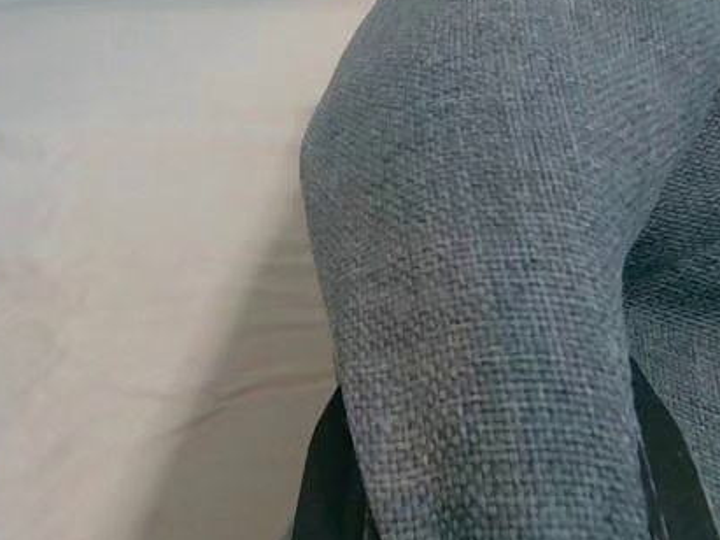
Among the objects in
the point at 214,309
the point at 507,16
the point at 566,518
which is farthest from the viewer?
the point at 214,309

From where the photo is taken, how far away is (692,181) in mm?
101

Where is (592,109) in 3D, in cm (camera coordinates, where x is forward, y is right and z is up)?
(8.1, 2.7, 1.9)

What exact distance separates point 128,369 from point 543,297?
29.1 cm

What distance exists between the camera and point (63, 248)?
39.8 cm

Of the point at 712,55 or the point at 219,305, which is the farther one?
the point at 219,305

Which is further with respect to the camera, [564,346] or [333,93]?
[333,93]

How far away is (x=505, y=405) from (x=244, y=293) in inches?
12.35

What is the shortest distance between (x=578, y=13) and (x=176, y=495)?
0.804 feet

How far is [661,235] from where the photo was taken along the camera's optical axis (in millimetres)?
104

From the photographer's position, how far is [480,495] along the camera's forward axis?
0.06m

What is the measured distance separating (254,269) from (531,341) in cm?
32.7

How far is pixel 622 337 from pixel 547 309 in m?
0.01

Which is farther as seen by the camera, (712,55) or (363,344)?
(712,55)

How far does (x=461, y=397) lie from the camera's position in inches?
2.54

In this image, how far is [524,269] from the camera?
67 millimetres

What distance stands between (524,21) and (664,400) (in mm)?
56

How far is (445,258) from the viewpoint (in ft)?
0.23

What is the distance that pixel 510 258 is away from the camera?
0.07 m

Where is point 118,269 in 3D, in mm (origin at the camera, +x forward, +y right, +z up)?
(385, -124, 1)

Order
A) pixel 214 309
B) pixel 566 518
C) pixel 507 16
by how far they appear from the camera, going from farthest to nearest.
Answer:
pixel 214 309 → pixel 507 16 → pixel 566 518

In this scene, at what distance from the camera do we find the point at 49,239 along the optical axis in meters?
0.40

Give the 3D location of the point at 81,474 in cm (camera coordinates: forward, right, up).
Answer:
(29.0, -10.5, -7.7)
